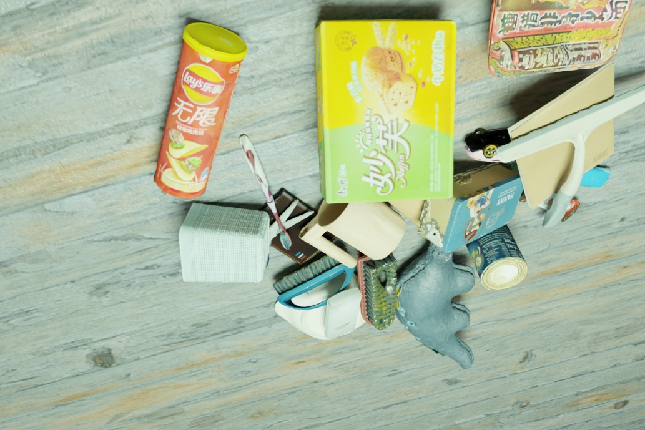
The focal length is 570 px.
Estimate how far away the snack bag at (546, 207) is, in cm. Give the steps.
Edge pixels: (519, 200), (580, 205)
True size across the view ≈ 9.7 cm
Size in pixels = √((580 − 519)² + (205 − 200)²) = 61 px
Distance from the camera = focal length × true size ÷ size in pixels = 570 × 9.7 ÷ 61 = 90.6 cm
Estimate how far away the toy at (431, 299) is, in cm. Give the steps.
Edge pixels: (431, 243), (467, 368)
True size across the view ≈ 22.3 cm
Size in pixels = √((467 − 431)² + (368 − 243)²) = 130 px
Distance from the camera = focal length × true size ÷ size in pixels = 570 × 22.3 ÷ 130 = 97.8 cm
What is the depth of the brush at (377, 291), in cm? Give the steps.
Edge pixels: (379, 259), (379, 329)
True size across the view ≈ 11.6 cm
Size in pixels = 329 − 259 = 70 px
Distance from the camera = focal length × true size ÷ size in pixels = 570 × 11.6 ÷ 70 = 94.5 cm
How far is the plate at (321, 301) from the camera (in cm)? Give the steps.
Edge pixels: (274, 309), (353, 270)
True size across the view ≈ 15.5 cm
Size in pixels = √((353 − 274)² + (309 − 270)²) = 88 px
Distance from the camera = focal length × true size ÷ size in pixels = 570 × 15.5 ÷ 88 = 100.4 cm
